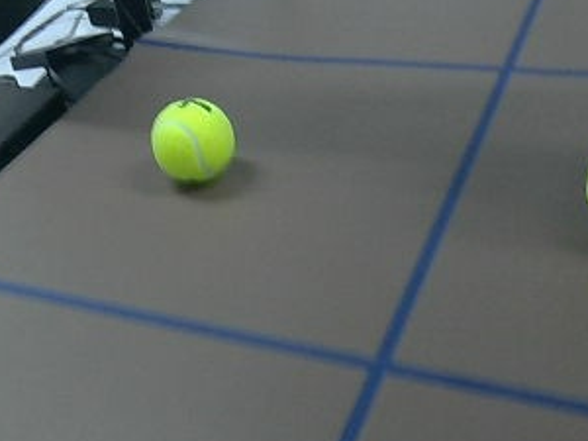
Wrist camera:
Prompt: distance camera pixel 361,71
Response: 0.74 metres

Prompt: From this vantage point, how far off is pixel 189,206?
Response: 0.64 metres

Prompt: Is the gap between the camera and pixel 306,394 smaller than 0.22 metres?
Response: Nope

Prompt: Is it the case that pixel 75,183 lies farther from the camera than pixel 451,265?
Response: Yep

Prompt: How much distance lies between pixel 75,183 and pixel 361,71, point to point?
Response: 0.24 metres

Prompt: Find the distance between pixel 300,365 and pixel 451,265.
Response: 0.12 metres

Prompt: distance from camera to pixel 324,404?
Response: 0.49 metres

